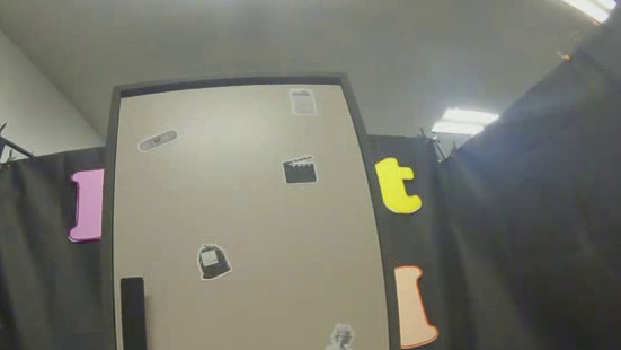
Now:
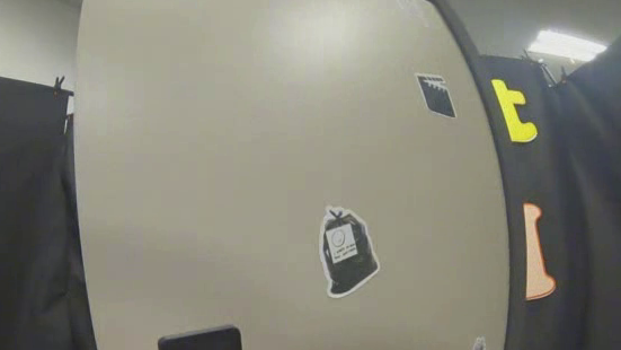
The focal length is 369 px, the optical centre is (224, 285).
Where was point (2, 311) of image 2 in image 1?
out of view
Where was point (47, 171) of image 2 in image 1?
out of view
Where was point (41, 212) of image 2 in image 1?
out of view
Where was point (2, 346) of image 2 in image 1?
out of view
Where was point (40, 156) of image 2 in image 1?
out of view
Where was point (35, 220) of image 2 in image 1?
out of view
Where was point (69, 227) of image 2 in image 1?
out of view
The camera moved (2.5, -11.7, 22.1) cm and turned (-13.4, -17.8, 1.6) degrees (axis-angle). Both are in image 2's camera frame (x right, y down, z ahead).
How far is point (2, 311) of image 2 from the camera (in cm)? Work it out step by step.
Match in image 1: out of view, so can't triangulate
Depth ~ 97.2 cm
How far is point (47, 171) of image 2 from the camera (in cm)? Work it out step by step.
Match in image 1: out of view, so can't triangulate
Depth ~ 117.0 cm
